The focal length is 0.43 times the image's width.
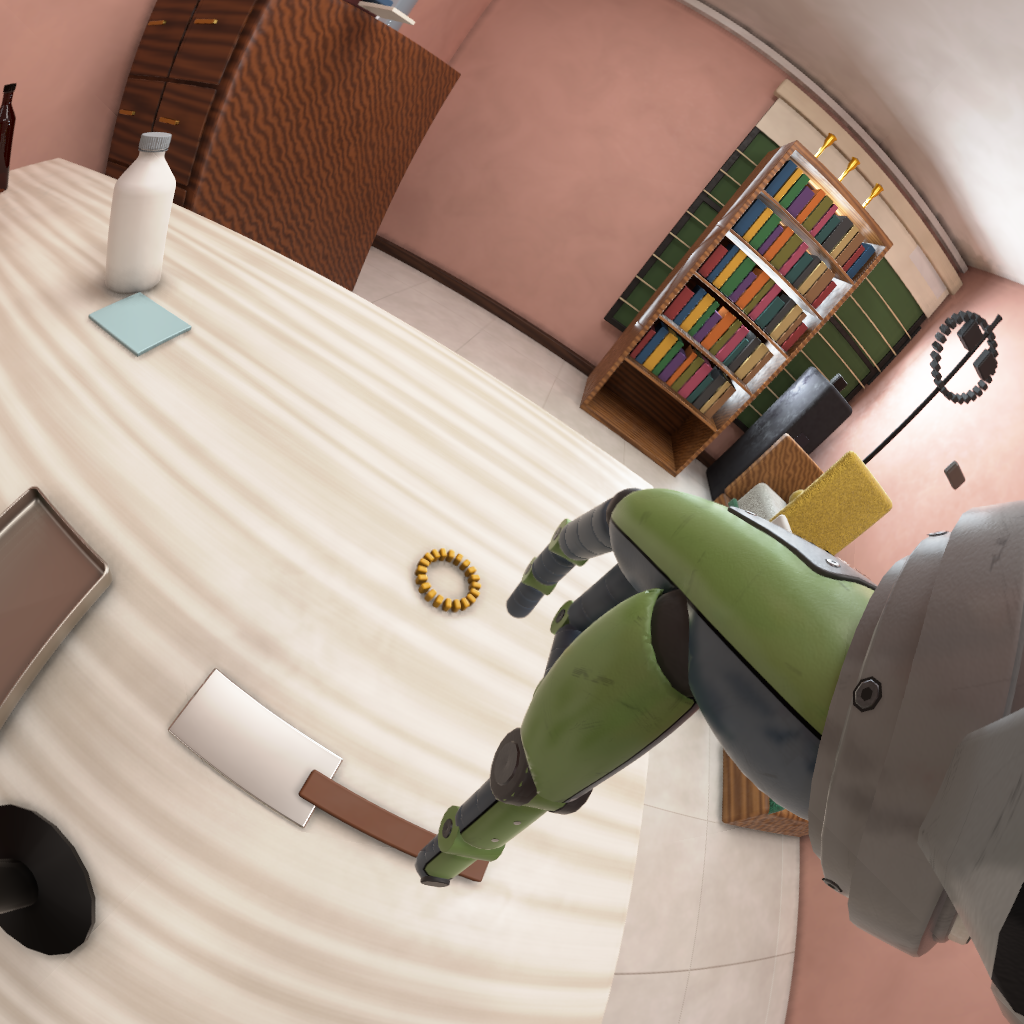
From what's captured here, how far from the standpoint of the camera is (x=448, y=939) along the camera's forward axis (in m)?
0.20

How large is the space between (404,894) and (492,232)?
11.173 feet

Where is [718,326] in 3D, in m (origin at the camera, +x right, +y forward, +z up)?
(1.221, 2.229, 1.097)

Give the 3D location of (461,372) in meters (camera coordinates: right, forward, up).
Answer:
(-0.078, 0.653, 0.217)

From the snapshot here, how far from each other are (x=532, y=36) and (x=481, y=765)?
12.151ft

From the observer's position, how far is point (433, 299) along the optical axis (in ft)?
8.96

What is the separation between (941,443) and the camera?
169.2 cm

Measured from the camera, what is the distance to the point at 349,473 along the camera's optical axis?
0.42 metres

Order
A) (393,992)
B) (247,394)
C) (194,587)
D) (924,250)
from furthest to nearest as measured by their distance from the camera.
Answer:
(924,250) → (247,394) → (194,587) → (393,992)

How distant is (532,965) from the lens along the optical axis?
0.20 metres

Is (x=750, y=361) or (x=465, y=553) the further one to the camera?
(x=750, y=361)

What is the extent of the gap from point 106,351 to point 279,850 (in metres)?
0.52

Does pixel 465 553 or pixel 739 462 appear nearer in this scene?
pixel 465 553

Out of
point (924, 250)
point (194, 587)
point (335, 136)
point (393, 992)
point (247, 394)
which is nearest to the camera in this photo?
point (393, 992)

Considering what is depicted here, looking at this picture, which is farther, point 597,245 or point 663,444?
point 663,444

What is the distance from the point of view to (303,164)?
3.654ft

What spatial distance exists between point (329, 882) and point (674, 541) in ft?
0.97

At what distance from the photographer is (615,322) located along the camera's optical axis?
2879 millimetres

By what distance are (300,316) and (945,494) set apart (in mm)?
2898

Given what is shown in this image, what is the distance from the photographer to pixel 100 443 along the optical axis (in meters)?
0.27

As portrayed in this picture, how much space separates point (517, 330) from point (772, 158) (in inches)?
86.49

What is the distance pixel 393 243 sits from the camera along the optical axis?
9.492 feet

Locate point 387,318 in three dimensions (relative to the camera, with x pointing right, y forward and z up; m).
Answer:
(-0.204, 0.650, 0.318)
